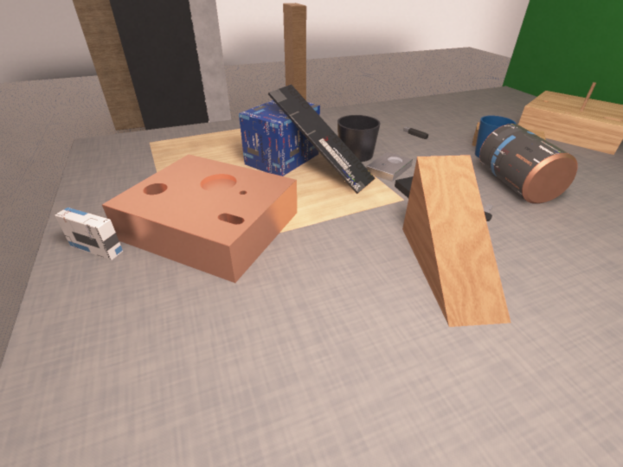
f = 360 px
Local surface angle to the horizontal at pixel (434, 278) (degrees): 90
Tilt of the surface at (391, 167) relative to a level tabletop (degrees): 4
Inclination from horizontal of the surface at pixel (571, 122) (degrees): 90
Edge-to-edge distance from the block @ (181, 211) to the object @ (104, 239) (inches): 0.5
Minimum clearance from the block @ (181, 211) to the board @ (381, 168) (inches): 6.0
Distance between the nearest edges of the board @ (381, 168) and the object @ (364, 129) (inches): 0.7
